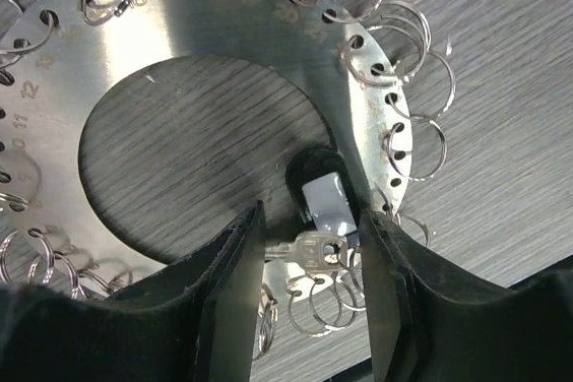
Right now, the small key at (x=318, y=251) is 0.012 m from the gripper tips.
